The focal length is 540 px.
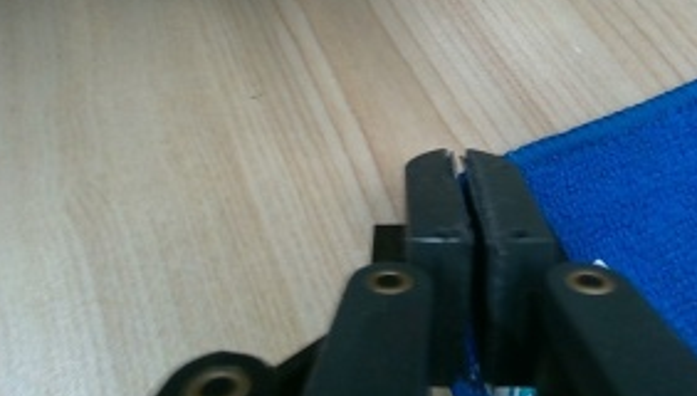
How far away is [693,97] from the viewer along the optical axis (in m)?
0.12

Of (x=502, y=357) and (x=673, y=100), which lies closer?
(x=502, y=357)

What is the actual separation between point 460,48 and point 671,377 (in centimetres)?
10.2

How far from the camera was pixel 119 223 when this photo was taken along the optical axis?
0.416 ft

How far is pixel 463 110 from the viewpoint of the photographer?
0.420 feet

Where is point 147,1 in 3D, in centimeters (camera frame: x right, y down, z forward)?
(-5.6, -5.5, 15.4)

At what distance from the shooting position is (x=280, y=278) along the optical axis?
0.384ft

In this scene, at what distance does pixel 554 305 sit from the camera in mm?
64

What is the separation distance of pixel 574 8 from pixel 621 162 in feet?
0.16

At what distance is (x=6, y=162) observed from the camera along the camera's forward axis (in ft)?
0.45

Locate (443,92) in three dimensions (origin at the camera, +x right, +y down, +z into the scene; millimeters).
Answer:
(24, -26, 131)

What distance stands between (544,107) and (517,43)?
0.02 meters

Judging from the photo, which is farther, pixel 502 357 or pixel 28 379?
pixel 28 379

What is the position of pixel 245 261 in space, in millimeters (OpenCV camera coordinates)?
(-21, 13, 120)

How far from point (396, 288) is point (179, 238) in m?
0.07

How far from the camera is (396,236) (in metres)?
0.09

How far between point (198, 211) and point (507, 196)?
0.07 metres

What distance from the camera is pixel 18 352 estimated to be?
0.12m

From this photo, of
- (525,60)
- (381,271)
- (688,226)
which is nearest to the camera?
(381,271)

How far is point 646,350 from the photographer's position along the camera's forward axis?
5.5 centimetres

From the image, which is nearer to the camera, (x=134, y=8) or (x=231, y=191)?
(x=231, y=191)

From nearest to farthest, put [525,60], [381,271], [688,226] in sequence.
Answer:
[381,271], [688,226], [525,60]

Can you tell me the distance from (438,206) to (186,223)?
0.07 meters
